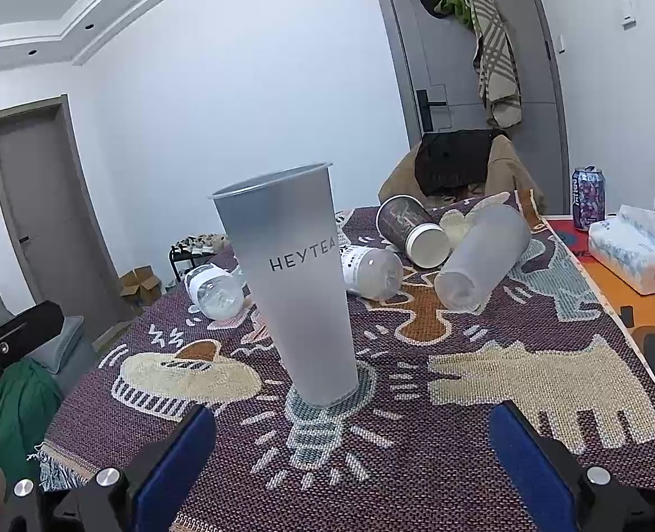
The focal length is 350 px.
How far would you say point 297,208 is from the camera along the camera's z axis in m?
0.21

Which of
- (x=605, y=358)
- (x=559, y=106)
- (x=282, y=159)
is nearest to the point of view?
(x=605, y=358)

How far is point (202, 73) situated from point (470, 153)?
1.78 metres

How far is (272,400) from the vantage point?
299 mm

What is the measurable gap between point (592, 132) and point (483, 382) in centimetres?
159.5

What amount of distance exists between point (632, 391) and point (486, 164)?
94.2cm

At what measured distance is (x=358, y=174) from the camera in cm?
194.8

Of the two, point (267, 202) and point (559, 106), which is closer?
point (267, 202)

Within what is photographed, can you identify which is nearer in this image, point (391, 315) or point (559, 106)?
point (391, 315)

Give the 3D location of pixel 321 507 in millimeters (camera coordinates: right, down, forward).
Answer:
(-6, 154, 184)

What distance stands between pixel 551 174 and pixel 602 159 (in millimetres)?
493

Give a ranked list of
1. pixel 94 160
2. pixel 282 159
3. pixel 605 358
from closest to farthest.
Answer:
pixel 605 358
pixel 282 159
pixel 94 160

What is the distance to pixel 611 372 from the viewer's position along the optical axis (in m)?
0.20

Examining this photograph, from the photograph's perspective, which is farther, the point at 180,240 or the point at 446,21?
the point at 180,240

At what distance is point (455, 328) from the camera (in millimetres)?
337

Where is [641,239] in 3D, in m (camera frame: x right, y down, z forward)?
(0.391, -0.048, 0.303)

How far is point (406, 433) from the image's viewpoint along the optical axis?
227 mm

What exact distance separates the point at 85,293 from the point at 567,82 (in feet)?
11.80

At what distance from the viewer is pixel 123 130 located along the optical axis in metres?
2.19

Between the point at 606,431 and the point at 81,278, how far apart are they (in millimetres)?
3124

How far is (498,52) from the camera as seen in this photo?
1.33m

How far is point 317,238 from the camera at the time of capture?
0.727 feet

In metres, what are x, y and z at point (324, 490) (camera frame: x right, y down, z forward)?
(-0.004, 0.148, 0.196)
